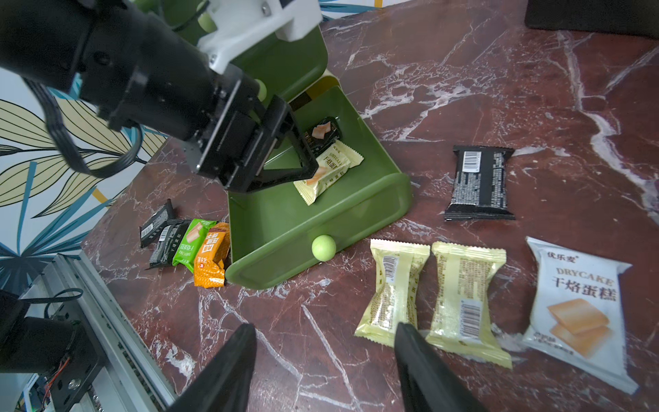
Which lateral direction in the image, right or left, should the pale yellow packet at (x=399, y=258) be shifted to align with the gripper? -> left
Which is closer to the tips of the gripper's fingers, the black foil packet at (x=479, y=185) or the white packet at (x=575, y=329)? -> the white packet
From the camera's view, to reach the green knob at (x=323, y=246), which way must the black foil packet at (x=479, y=185) travel horizontally? -> left
For the white packet at (x=575, y=329) to reach the pale yellow packet at (x=399, y=258), which vertical direction in the image does it need to move? -> up
On the screen, to get to the green knob, which vertical direction does the white packet at (x=575, y=329) need to take? -> up
Along the gripper's pointing axis, does a displacement of 60 mm bring the fingertips beyond the plane level with the green knob? Yes or no? -> no
